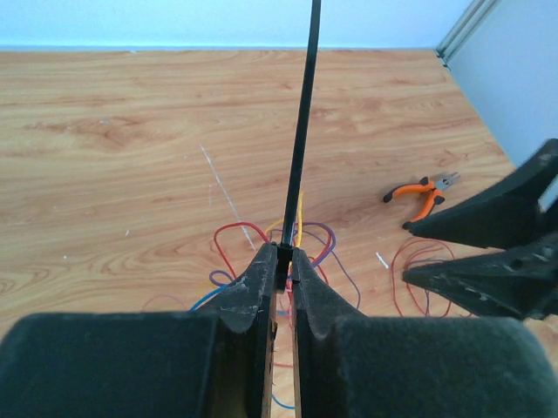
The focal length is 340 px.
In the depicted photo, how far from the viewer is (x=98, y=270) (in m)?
0.36

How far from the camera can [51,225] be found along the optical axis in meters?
0.36

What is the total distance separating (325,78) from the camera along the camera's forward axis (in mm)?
604

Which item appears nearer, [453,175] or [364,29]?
[453,175]

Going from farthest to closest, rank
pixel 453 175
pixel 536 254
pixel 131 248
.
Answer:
1. pixel 453 175
2. pixel 131 248
3. pixel 536 254

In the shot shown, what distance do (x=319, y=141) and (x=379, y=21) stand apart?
1.057 feet

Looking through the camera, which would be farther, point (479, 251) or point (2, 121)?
point (479, 251)

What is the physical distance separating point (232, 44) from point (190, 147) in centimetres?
24.4

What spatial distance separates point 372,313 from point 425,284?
0.599ft

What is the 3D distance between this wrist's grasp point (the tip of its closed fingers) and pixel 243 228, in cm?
28.1

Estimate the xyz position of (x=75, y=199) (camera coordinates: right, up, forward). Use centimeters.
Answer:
(-23.8, 1.4, 38.4)

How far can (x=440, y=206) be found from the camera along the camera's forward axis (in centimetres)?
53.9

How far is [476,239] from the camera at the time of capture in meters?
0.28

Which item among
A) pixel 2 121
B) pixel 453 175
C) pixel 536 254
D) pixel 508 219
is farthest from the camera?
pixel 453 175

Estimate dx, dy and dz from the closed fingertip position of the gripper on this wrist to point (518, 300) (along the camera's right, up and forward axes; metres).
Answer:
(0.157, -0.041, 0.075)

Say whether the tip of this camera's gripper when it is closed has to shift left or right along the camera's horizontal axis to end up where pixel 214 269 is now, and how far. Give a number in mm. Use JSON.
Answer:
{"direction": "left", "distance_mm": 80}

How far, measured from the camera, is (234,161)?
46.9cm

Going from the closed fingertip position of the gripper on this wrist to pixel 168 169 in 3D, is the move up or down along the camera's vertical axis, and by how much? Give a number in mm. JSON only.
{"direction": "up", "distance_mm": 73}

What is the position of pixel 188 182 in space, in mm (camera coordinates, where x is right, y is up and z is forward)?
(-122, 38, 433)

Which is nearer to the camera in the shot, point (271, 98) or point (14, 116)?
point (14, 116)

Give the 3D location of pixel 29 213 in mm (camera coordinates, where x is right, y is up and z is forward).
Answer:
(-275, -2, 363)

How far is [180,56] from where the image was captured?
53.1 centimetres

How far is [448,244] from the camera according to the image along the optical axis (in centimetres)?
50.8

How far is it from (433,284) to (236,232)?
0.24m

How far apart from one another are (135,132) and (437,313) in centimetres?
46.4

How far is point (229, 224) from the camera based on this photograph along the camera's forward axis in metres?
0.42

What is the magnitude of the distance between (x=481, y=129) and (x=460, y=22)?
26.2cm
